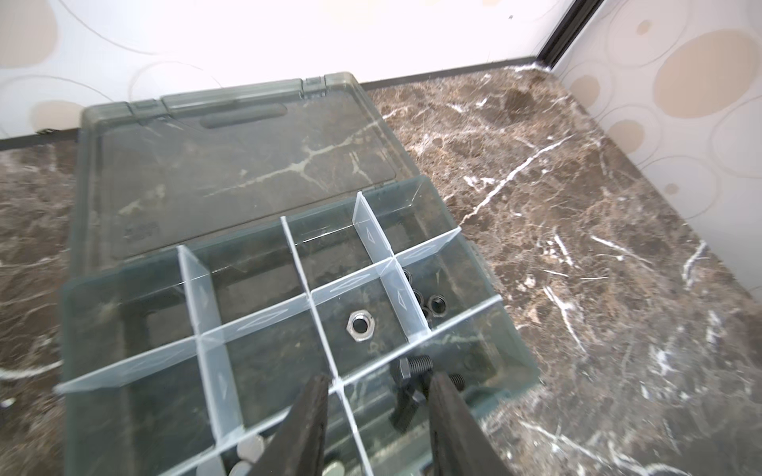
would 24 centimetres of forward travel leave the gripper short of the silver nut at (361, 314)
Yes or no? Answer: no
The grey translucent plastic organiser box at (160, 412) — how much sideways and how much up or down to line up? Answer: left: 16.0 centimetres / down: 10.8 centimetres
Which way should I jog the tool to line it up with the screw at (408, 367), left or right? Answer: right
Find the left/right offset of the silver nut at (361, 314) relative to the tips of the gripper. Answer: left: 1.5 centimetres
